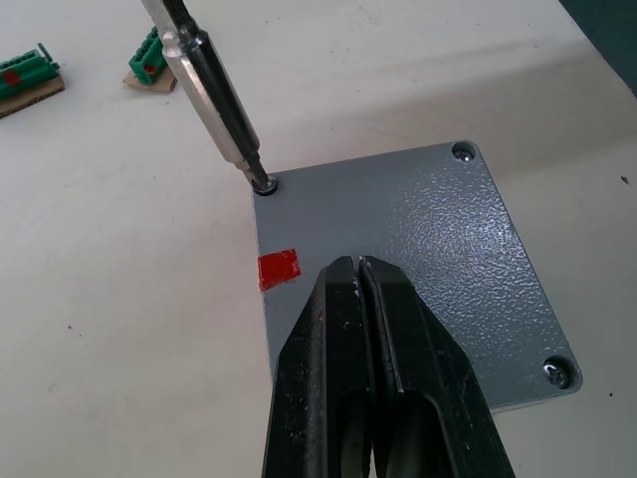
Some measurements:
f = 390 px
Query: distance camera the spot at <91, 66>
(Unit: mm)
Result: 233mm
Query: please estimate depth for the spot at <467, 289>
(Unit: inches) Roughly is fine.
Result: 4in
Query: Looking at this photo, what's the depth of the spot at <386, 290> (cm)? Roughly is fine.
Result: 8cm
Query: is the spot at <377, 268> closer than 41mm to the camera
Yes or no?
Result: no
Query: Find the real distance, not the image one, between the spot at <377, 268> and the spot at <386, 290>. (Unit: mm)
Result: 13mm
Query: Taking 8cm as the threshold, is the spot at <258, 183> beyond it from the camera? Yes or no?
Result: yes
